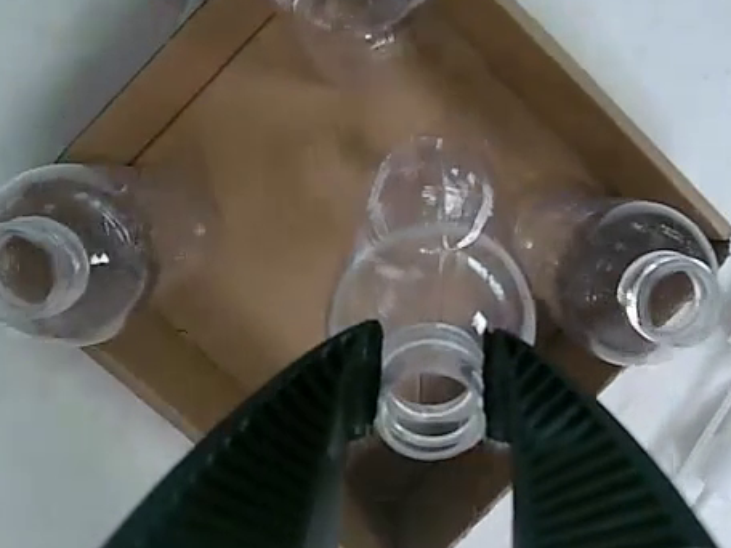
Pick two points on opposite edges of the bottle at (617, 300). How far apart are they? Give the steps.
Real span ≈ 4.3 cm
Edges: (617, 201), (617, 362)
Span in the image = 362 − 201 = 161 px
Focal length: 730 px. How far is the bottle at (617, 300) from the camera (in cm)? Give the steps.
Distance from the camera = focal length × real span ÷ span in the image = 730 × 4.3 ÷ 161 = 19.5 cm
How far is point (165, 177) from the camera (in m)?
0.251
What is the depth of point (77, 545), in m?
0.258
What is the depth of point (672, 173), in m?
0.229
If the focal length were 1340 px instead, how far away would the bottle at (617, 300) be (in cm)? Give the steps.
Distance from the camera = focal length × real span ÷ span in the image = 1340 × 4.3 ÷ 161 = 35.8 cm
